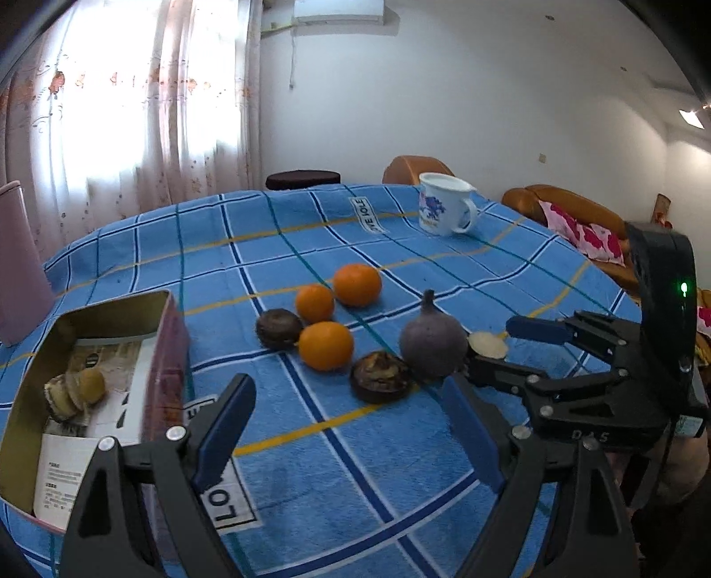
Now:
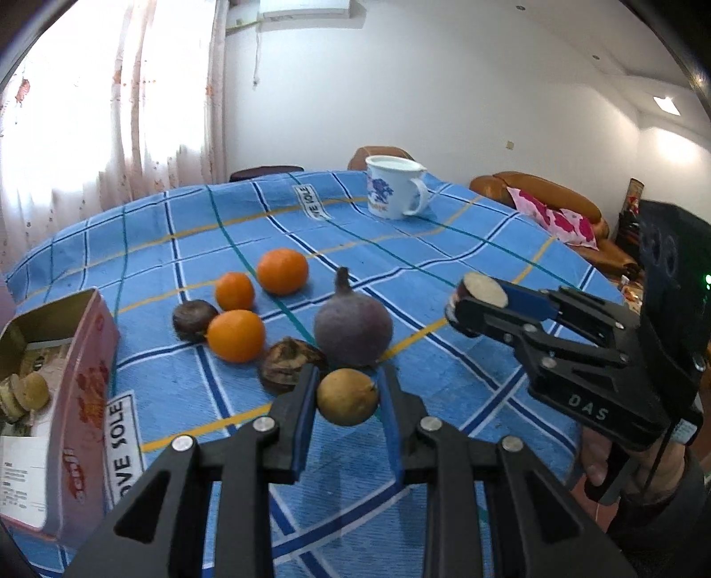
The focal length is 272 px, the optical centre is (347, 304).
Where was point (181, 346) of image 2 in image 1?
[262, 352]
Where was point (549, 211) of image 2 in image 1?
[579, 226]
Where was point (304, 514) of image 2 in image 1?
[401, 503]
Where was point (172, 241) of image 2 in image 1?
[230, 245]
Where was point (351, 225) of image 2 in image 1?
[407, 240]
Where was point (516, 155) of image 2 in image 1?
[548, 168]
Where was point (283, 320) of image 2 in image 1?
[362, 332]
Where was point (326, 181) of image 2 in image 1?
[379, 195]
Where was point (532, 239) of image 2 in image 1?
[570, 262]
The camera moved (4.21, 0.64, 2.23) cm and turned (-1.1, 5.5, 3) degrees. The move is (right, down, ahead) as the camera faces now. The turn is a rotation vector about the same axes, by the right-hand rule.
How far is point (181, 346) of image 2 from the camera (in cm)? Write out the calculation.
Match in image 1: (262, 352)
Lens distortion: too large to triangulate
Depth ≈ 17.7 cm
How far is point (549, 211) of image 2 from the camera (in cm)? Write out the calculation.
Match in image 1: (579, 226)
Lens distortion: too large to triangulate
Depth ≈ 188.4 cm
